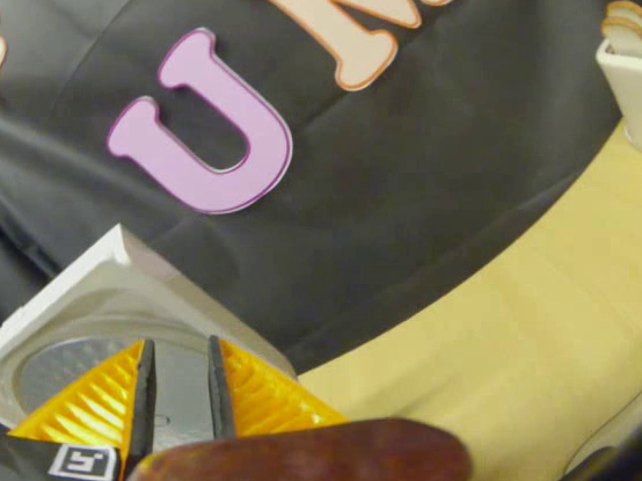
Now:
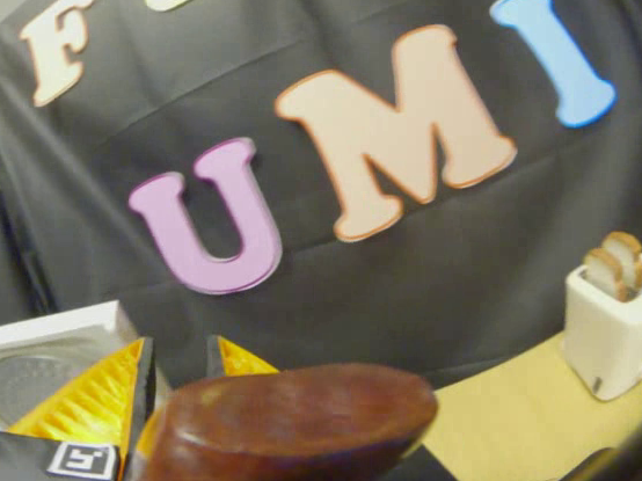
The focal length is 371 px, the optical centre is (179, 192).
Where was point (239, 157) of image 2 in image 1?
[201, 48]
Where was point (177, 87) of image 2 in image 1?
[107, 11]
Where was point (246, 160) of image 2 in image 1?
[210, 49]
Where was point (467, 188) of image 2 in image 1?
[448, 4]
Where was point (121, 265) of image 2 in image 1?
[129, 220]
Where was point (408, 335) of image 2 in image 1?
[467, 180]
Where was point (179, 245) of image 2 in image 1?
[179, 171]
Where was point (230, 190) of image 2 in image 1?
[207, 88]
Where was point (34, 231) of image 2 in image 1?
[27, 219]
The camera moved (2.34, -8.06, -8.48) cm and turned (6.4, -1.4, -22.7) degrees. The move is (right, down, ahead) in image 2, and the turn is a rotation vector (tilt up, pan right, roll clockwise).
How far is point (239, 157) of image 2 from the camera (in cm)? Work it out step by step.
Same point in image 1: (201, 48)
Lens distortion: too large to triangulate
Depth ≈ 65.4 cm
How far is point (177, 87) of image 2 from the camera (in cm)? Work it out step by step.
Same point in image 1: (107, 11)
Lens distortion: too large to triangulate
Depth ≈ 70.6 cm
